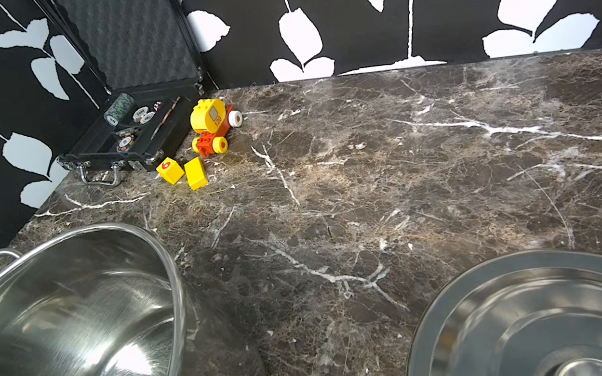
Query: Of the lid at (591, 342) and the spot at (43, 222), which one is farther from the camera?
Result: spot at (43, 222)
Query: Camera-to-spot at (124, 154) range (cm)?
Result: 59
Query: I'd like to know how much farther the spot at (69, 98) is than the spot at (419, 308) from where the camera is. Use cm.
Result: 43
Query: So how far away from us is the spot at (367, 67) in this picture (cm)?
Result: 59
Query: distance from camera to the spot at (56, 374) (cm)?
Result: 31
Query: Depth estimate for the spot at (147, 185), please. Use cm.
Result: 57
